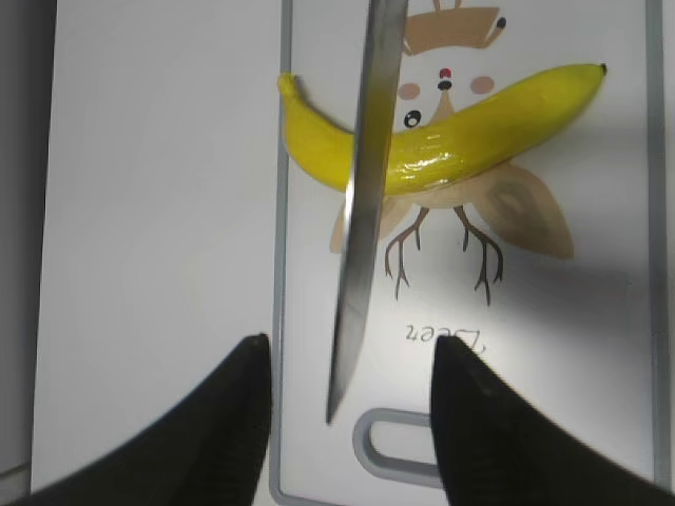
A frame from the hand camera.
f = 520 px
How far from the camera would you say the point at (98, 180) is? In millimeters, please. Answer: Looks like 400 mm.
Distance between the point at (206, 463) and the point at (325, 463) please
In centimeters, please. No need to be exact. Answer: About 26 cm, straight-line.
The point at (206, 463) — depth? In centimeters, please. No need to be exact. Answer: It's roughly 9 cm from the lens.
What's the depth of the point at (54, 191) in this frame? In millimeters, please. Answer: The point at (54, 191) sits about 414 mm away.
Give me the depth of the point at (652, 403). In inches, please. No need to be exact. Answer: Estimated at 11 in.
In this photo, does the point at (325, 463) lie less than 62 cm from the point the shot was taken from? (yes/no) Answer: Yes
